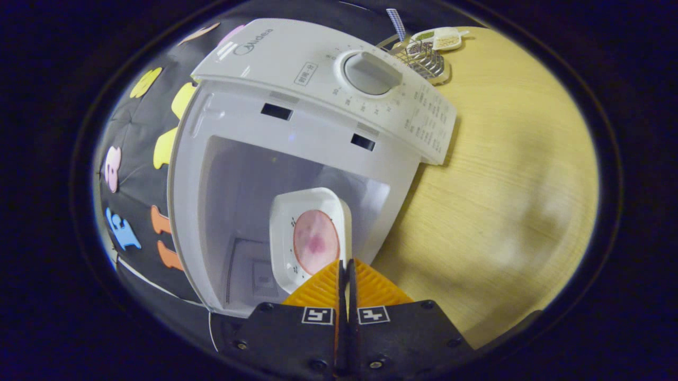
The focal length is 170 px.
Q1. From the camera's point of view, which is nearer: the pink meat slice at (316,242) or the microwave at (296,121)?
[A] the pink meat slice [B] the microwave
A1. [B]

Q2. From the camera's point of view, which is nearer: pixel (322,237) or pixel (364,76)?
[A] pixel (364,76) [B] pixel (322,237)
A2. [A]

Q3. From the camera's point of view, which is nearer: pixel (461,295) or pixel (461,177)?
[A] pixel (461,177) [B] pixel (461,295)
A3. [B]

Q4. From the camera's point of view, which is nearer: pixel (320,210) or pixel (401,134)?
[A] pixel (401,134) [B] pixel (320,210)
A4. [A]

Q5. distance from camera to pixel (475,234)?
[A] 0.201 m [B] 0.120 m
A5. [B]

Q6. how far away is the pink meat slice at (316,242) from the microwave at (296,121)
[A] 0.067 m [B] 0.095 m [C] 0.191 m [D] 0.134 m
A6. [D]

